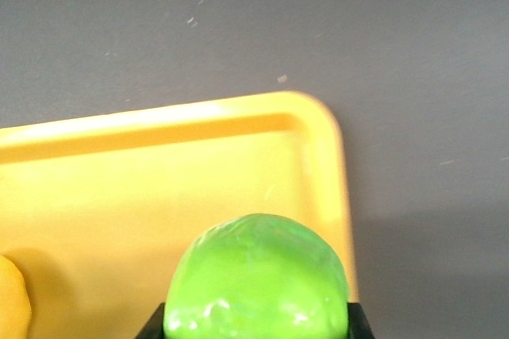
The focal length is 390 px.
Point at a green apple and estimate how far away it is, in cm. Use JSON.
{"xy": [256, 321], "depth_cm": 12.0}
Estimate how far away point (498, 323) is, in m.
0.282
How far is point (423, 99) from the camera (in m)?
0.274
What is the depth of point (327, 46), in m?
0.276
